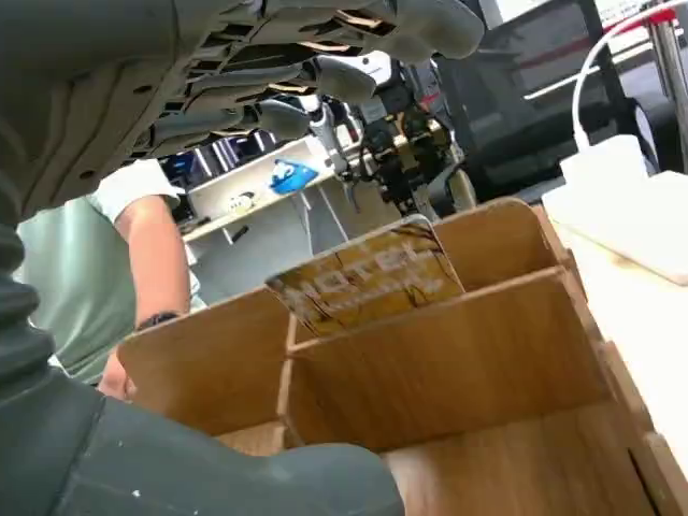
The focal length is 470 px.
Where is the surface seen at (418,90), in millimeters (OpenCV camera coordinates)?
(291, -649, 1797)

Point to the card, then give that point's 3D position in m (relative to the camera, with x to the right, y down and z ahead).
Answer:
(366,284), at (0.007, 0.008, 0.142)

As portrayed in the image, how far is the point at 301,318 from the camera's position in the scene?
0.498 ft

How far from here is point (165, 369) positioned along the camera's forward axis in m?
0.20

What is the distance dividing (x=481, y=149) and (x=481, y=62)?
226mm

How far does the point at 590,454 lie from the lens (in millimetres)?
136

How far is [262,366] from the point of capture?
19.8 centimetres

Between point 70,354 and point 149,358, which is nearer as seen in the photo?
point 149,358

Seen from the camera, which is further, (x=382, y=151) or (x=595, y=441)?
(x=382, y=151)

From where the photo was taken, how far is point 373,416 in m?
0.17

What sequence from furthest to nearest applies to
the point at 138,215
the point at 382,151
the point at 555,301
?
1. the point at 382,151
2. the point at 138,215
3. the point at 555,301

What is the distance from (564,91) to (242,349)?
1.24 m

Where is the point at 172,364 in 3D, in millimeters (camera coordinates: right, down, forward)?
(-74, 47, 204)

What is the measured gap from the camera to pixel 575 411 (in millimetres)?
152

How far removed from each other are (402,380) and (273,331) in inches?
2.34

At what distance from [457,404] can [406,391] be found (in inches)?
0.71

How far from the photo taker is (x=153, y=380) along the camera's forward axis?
20.8 centimetres

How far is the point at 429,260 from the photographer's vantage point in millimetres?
136
